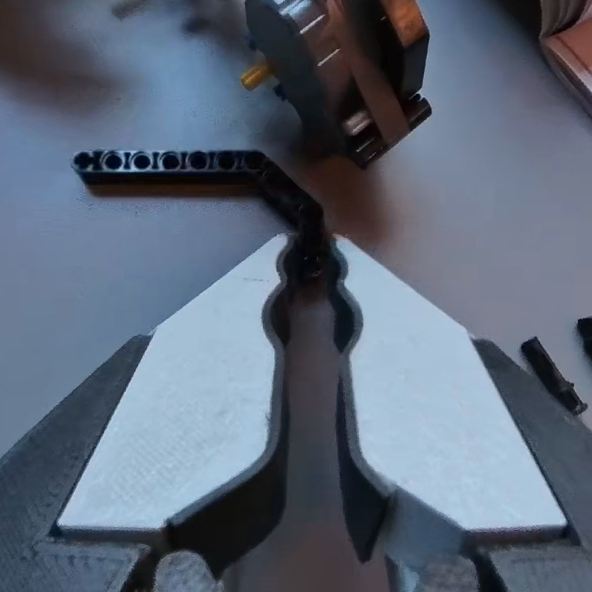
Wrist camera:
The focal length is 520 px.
- What is the Euclidean distance between the black bent beam @ (165, 162) and the spot at pixel (565, 9)? No need to be exact.
- about 13 centimetres
- Quick one: the black bent beam @ (165, 162) nearer the lens than the spot at pixel (227, 399)? Reply YES or NO.
- NO
- If you stretched a string from the spot at pixel (444, 305) straight to the spot at pixel (227, 399), how long would it be? No need to be exact.
- about 9 centimetres
- Which is at less depth: the spot at pixel (444, 305) or the spot at pixel (448, 336)?
- the spot at pixel (448, 336)
- Would you say the spot at pixel (25, 239) lies more than 30 centimetres from where the camera is? Reply YES or NO.
- NO
